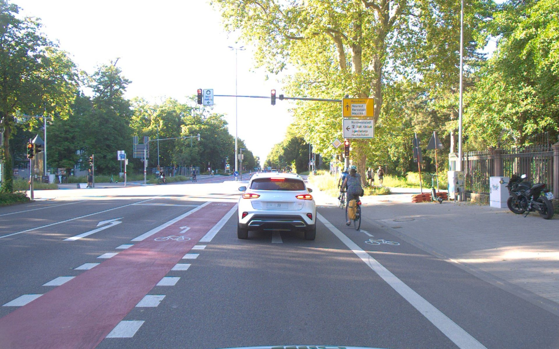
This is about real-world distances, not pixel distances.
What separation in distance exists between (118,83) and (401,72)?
49.8 m

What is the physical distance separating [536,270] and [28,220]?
14.3 metres

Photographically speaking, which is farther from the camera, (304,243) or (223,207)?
(223,207)

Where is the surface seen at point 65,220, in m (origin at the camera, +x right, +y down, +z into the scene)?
(-6.65, 1.41, 14.33)

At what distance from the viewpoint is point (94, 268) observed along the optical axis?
7459 millimetres

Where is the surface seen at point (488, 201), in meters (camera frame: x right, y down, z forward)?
(7.98, 1.11, 18.34)

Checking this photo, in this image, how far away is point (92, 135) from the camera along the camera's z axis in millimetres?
66017

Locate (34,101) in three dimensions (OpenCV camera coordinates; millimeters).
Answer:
(-11639, -3134, 21908)

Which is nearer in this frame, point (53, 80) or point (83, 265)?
point (83, 265)

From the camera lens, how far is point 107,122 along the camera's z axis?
6599 cm

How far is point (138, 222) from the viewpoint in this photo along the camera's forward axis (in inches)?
544

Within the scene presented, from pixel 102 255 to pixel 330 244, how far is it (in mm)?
4690

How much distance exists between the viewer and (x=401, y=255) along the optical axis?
9139 millimetres

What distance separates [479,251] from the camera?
9.25 meters

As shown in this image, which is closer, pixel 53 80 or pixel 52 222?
pixel 52 222

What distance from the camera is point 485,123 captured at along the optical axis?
66.1 feet

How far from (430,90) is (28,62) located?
24.5 m

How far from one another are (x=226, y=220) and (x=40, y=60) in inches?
578

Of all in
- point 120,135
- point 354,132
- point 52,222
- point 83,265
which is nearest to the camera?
point 83,265

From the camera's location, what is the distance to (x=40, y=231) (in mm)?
11669

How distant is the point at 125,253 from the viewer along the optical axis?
888cm

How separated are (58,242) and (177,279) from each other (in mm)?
4579

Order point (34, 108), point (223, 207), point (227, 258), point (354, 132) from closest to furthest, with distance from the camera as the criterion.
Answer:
1. point (227, 258)
2. point (223, 207)
3. point (34, 108)
4. point (354, 132)
